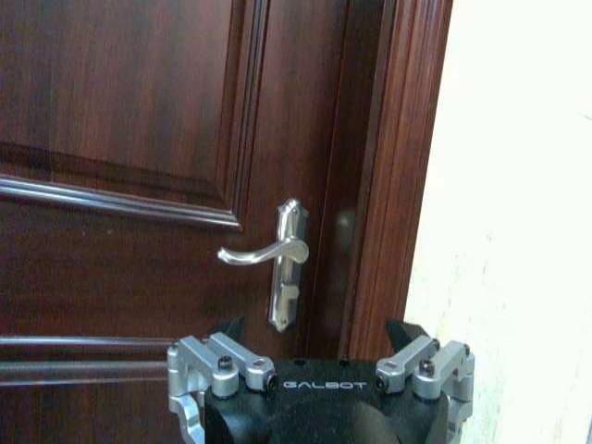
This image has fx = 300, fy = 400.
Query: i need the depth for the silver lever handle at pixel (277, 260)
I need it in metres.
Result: Estimated at 0.415 metres.
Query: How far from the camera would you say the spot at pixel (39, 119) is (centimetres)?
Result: It's roughly 32.6 centimetres from the lens.
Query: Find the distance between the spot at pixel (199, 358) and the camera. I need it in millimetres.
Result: 134 millimetres or so.
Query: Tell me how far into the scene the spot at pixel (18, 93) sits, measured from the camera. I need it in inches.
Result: 12.5 inches or so.
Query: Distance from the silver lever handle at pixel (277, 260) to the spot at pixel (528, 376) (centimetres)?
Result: About 44.2 centimetres apart.
